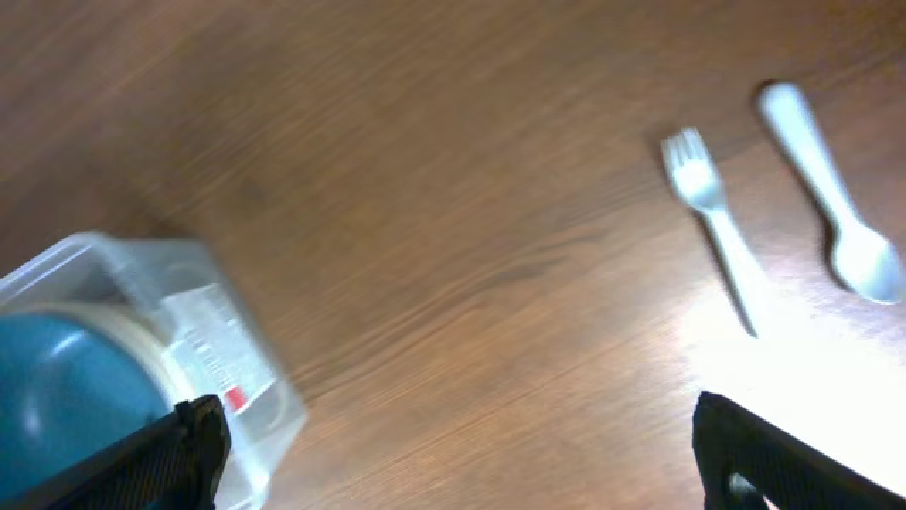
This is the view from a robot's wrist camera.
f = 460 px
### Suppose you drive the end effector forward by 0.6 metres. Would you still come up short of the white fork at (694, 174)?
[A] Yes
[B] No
B

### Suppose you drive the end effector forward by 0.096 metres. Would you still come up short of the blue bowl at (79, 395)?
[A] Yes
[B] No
A

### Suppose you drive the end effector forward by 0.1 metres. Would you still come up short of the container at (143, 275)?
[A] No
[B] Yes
B

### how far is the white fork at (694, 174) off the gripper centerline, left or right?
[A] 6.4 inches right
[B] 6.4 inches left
A

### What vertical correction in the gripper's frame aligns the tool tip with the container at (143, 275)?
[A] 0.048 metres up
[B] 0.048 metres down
B

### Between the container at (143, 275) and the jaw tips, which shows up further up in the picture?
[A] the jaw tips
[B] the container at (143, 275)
B

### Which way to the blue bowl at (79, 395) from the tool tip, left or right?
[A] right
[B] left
B

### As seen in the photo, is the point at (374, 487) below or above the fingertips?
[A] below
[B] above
A

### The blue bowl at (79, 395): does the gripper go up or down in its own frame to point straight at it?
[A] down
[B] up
A

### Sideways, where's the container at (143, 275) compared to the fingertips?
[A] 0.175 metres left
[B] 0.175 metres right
A

